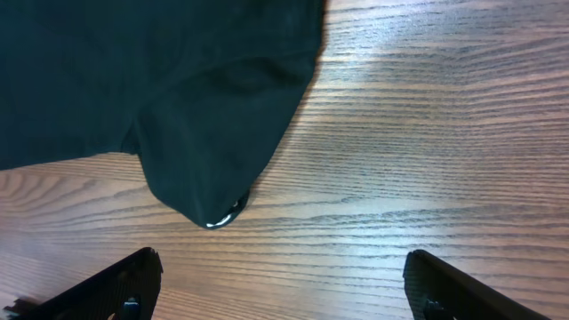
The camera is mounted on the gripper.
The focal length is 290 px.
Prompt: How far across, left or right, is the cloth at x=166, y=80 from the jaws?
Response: left 8.7 centimeters

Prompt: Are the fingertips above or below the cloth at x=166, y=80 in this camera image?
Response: below

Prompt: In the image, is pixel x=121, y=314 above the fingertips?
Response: no

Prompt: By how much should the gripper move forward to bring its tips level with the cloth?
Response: 14.8 centimeters

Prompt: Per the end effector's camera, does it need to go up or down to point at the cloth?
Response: up

